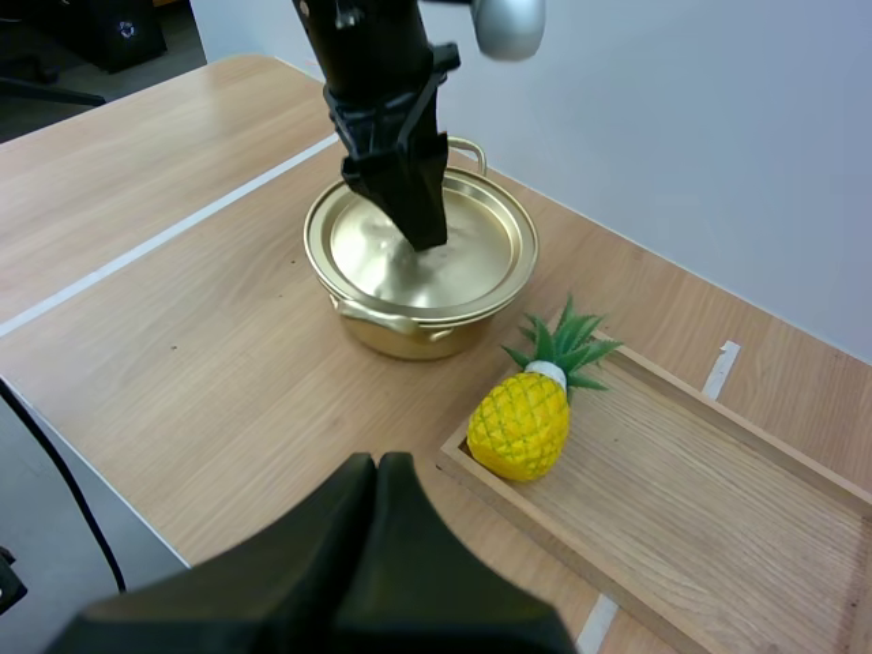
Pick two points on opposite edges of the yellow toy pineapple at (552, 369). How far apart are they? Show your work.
Actual span ≈ 12.0 cm
Edges: (487, 466), (591, 314)
Span in the image = √((591 - 487)² + (466 - 314)²) = 184 px
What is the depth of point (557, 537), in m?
0.310
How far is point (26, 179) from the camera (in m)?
0.490
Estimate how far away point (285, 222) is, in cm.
48.8
